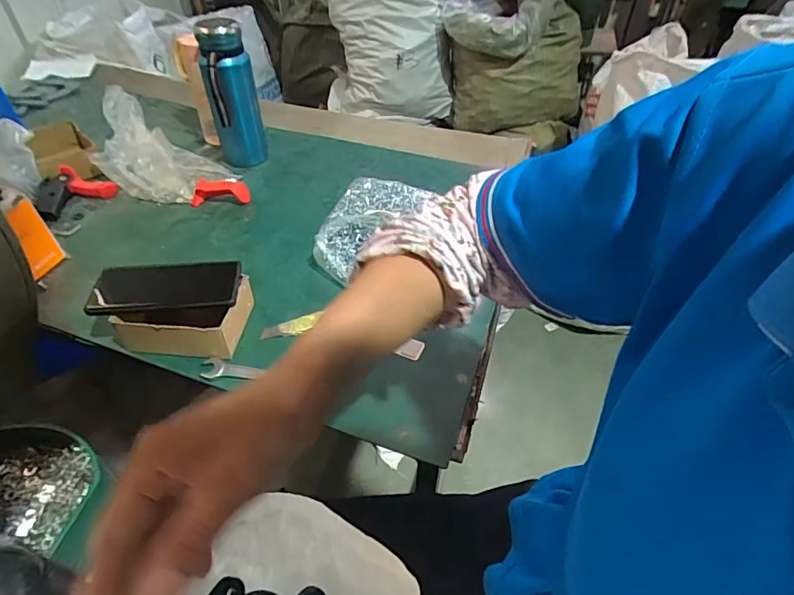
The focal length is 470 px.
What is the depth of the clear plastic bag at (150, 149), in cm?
73.6
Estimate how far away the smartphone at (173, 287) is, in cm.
52.4
